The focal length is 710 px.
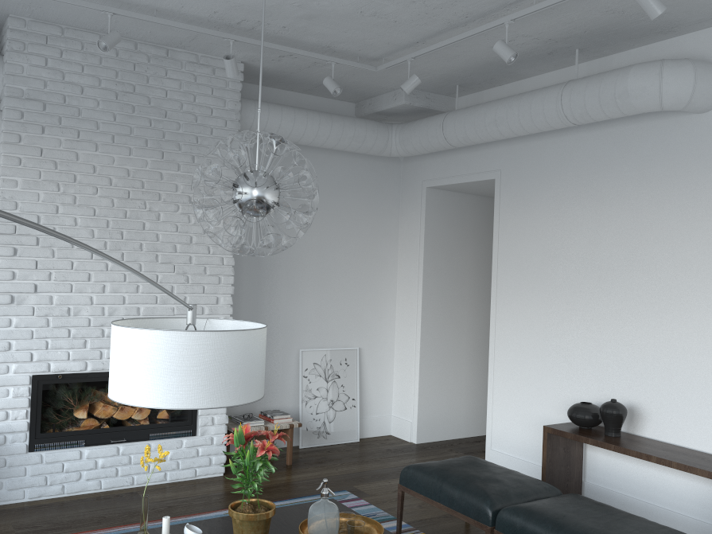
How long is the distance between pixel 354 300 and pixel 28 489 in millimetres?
3197

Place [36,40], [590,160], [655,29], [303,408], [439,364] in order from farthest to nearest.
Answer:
[439,364] → [303,408] → [590,160] → [36,40] → [655,29]

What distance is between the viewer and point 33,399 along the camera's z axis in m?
4.75

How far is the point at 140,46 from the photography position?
5066 mm

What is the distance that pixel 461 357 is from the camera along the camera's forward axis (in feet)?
23.0

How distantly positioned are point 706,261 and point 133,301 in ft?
12.6

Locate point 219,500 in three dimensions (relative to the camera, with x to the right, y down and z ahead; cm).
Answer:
(-95, 161, 493)

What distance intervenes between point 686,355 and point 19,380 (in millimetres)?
4311

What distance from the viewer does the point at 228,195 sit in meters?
2.85

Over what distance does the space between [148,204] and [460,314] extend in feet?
10.8

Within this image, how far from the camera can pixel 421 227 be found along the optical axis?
677 cm

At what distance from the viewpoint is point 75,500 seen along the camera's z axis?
482 centimetres

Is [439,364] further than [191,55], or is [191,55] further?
[439,364]

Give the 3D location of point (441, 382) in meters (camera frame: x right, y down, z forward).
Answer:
(0.84, 1.12, 6.88)

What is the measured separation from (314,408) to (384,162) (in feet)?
8.08

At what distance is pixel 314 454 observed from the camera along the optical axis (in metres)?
6.20

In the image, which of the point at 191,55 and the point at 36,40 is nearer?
the point at 36,40

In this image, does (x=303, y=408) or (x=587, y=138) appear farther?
(x=303, y=408)

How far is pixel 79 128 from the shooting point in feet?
16.0

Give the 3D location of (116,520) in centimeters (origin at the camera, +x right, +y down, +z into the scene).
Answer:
(-150, 159, 447)

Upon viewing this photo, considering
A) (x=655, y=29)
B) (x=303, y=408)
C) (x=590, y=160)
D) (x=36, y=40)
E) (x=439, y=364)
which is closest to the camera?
(x=655, y=29)

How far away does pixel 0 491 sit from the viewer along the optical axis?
15.3ft

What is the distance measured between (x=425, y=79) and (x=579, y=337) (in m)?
2.41
